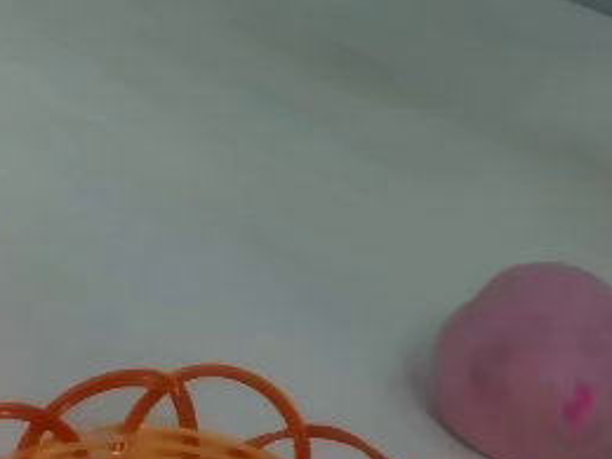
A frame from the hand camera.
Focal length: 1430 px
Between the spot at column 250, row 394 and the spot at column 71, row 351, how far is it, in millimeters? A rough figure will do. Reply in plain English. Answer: In the real scene, the spot at column 71, row 351 and the spot at column 250, row 394 are separated by 57 millimeters, point to point.
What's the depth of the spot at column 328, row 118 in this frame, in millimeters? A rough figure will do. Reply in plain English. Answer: The distance between the lens and the spot at column 328, row 118 is 650 millimeters.
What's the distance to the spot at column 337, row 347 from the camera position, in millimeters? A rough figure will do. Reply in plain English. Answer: The spot at column 337, row 347 is at a depth of 489 millimeters.
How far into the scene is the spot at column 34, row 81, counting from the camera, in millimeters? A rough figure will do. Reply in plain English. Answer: Along the camera's viewing axis, the spot at column 34, row 81 is 601 millimeters out.
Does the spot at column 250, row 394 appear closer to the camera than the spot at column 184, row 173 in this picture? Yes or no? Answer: Yes
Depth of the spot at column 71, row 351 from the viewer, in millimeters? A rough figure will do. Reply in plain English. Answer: Measured from the camera, the spot at column 71, row 351 is 444 millimeters away.
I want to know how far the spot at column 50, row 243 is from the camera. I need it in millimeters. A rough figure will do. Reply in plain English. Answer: The spot at column 50, row 243 lies at roughly 495 millimeters from the camera.
